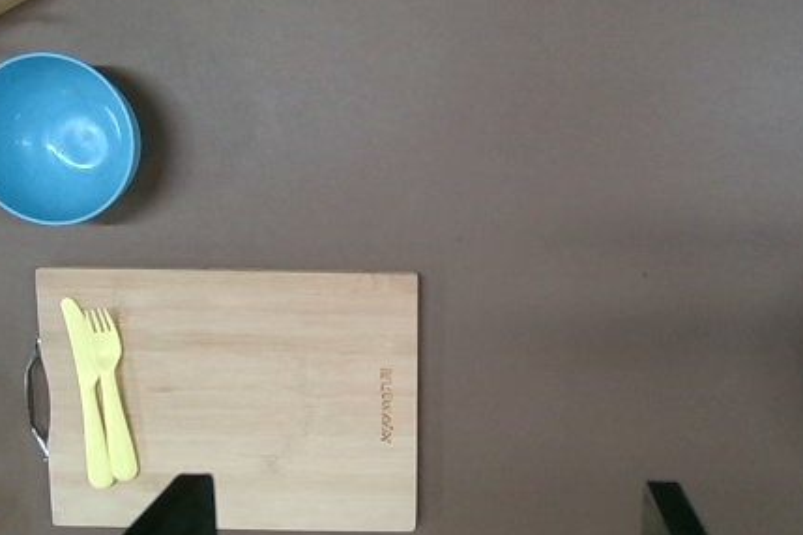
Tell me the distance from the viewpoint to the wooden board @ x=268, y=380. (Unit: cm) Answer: About 63.7cm
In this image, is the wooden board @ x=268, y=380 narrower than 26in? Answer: Yes
